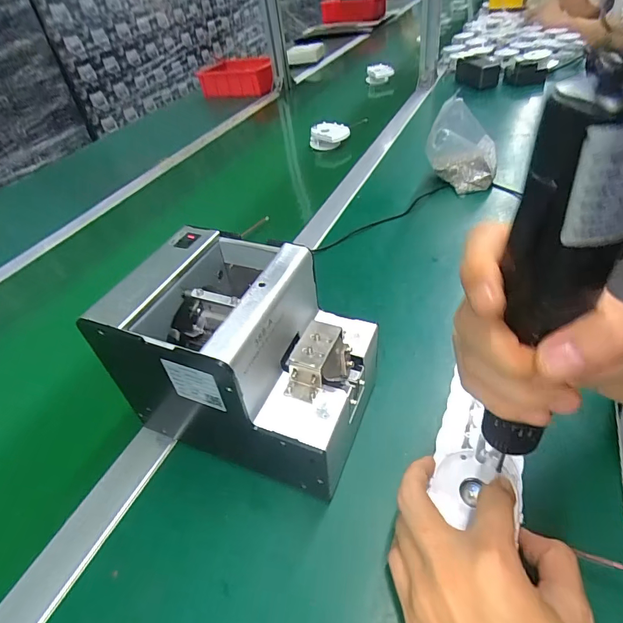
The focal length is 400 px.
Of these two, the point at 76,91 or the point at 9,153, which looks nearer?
the point at 9,153

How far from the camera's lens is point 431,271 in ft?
1.702

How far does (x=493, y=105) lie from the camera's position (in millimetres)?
1007

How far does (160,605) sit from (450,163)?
2.228ft

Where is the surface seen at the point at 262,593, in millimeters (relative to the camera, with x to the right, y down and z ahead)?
(-32, 188, 269)

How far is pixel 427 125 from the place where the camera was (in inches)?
31.63

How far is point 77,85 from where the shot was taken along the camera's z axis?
2.239 metres

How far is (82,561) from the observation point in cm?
29.9

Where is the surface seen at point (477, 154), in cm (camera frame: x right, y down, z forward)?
(26.5, -25.1, 64.5)

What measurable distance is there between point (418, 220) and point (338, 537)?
45.7 cm

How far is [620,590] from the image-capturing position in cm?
25.2

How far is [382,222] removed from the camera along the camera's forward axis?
0.609 metres

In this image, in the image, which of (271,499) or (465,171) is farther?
(465,171)

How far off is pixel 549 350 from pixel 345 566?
208mm

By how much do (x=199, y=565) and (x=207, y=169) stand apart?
0.996 metres

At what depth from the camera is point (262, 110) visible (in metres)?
1.299

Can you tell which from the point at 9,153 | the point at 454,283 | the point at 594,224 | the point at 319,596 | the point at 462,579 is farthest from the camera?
the point at 9,153

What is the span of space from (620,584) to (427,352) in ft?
0.722

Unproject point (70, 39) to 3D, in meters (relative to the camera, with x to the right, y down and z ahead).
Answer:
(-1.280, -1.448, 2.145)

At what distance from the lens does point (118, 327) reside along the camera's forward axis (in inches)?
10.19

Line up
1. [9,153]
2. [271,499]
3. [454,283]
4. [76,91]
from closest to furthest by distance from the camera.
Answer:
[271,499] → [454,283] → [9,153] → [76,91]

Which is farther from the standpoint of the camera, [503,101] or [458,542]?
[503,101]

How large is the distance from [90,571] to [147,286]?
211mm
